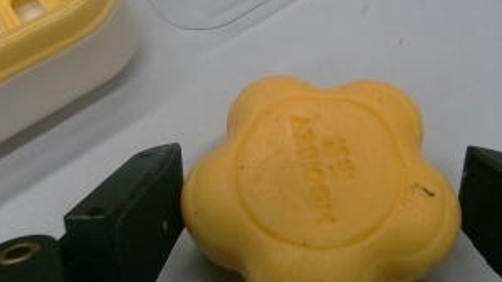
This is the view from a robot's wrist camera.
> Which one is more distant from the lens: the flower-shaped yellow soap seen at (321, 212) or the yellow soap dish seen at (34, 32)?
I'd go with the yellow soap dish.
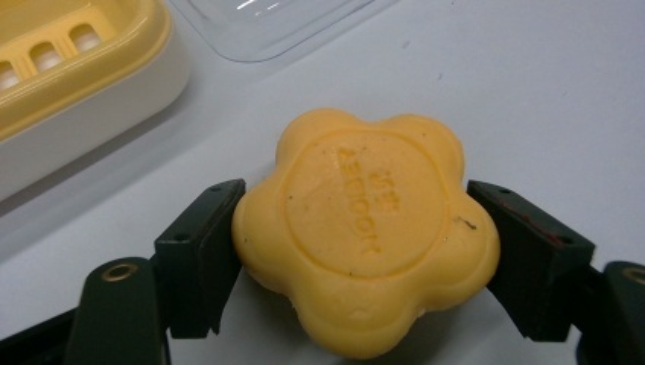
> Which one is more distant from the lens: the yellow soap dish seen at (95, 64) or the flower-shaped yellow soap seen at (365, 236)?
I'd go with the yellow soap dish.
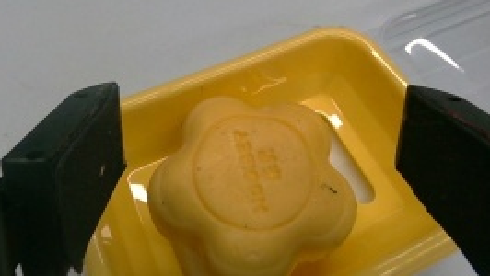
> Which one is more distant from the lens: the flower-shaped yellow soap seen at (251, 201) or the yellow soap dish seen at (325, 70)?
I'd go with the yellow soap dish.
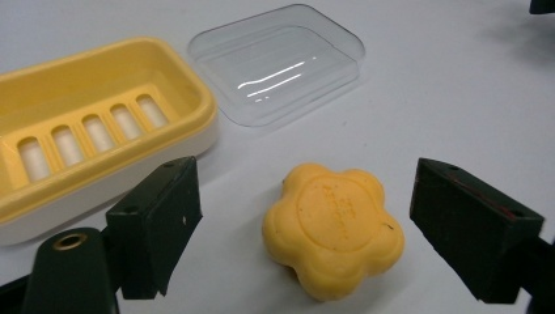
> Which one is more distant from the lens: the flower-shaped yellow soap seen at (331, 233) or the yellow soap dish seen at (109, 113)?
I'd go with the yellow soap dish.
